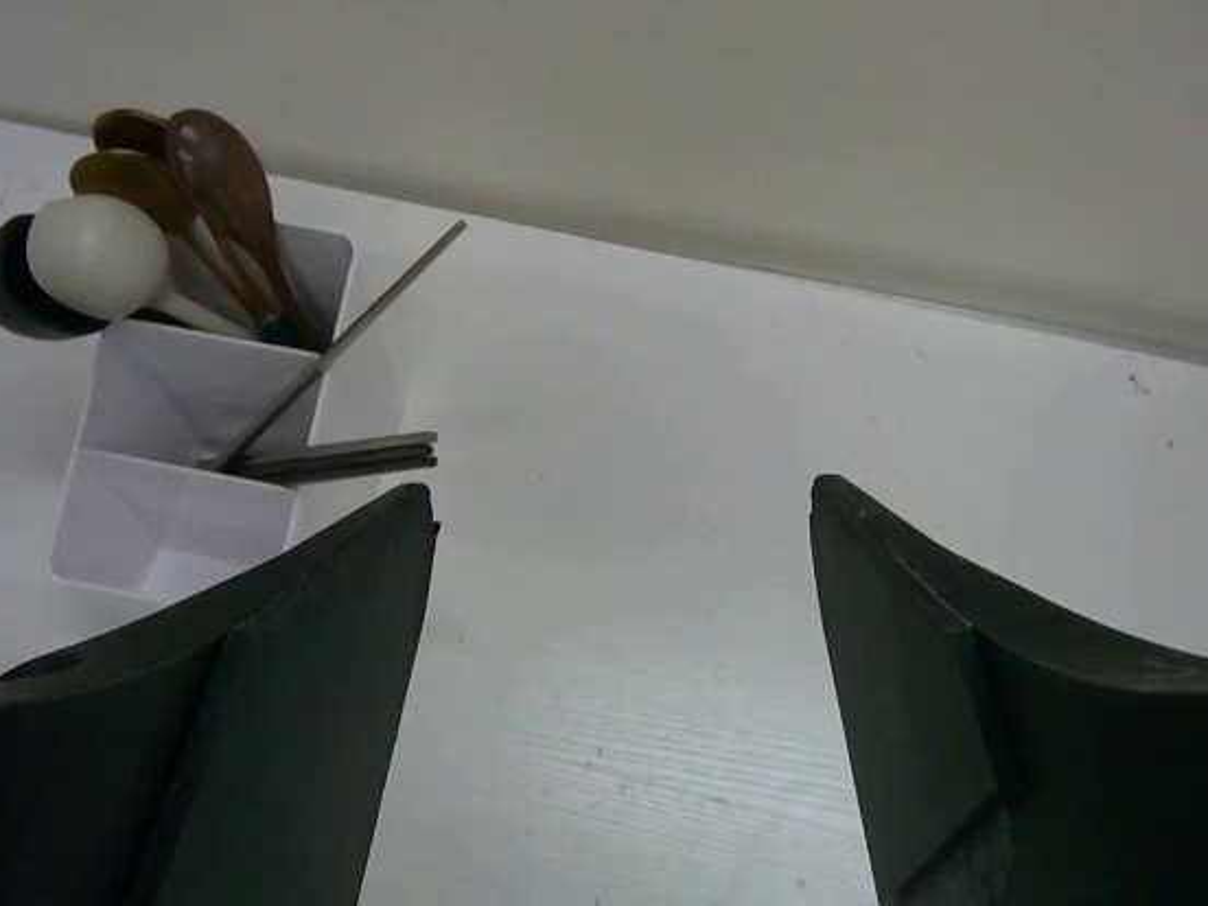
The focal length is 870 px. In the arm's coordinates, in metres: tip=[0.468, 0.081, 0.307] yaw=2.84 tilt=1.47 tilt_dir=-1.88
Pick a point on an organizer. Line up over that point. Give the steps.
Organizer: at (154, 528)
Going straight down, the gripper lands at: (590, 788)
Offset right in the image ≈ -0.206 m
Offset up in the image ≈ 0.103 m
Image right, in the arm's axes = (cos(yaw), sin(yaw)) = (cos(2.84), sin(2.84)) = (-0.955, 0.297)
Image up, in the arm's axes = (-sin(yaw), cos(yaw)) = (-0.297, -0.955)
Move = offset right * image right + offset up * image up = -0.206 * (-0.955, 0.297) + 0.103 * (-0.297, -0.955) = (0.166, -0.160) m
Target = tip + move = (0.468, 0.081) + (0.166, -0.160) = (0.634, -0.079) m
Distance to move = sqrt(0.166^2 + (-0.160)^2) = 0.231 m
Already lined up (within 0.02 m)? 0.231 >= 0.02, so no
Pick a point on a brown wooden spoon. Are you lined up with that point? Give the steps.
Brown wooden spoon: at (217, 163)
Going straight down, the gripper lands at: (590, 788)
Offset right in the image ≈ -0.151 m
Offset up in the image ≈ 0.186 m
Image right, in the arm's axes = (cos(yaw), sin(yaw)) = (cos(2.84), sin(2.84)) = (-0.955, 0.297)
Image up, in the arm's axes = (-sin(yaw), cos(yaw)) = (-0.297, -0.955)
Move = offset right * image right + offset up * image up = -0.151 * (-0.955, 0.297) + 0.186 * (-0.297, -0.955) = (0.089, -0.222) m
Target = tip + move = (0.468, 0.081) + (0.089, -0.222) = (0.557, -0.141) m
Distance to move = sqrt(0.089^2 + (-0.222)^2) = 0.239 m
Lined up (within 0.02 m)? 0.239 >= 0.02, so no
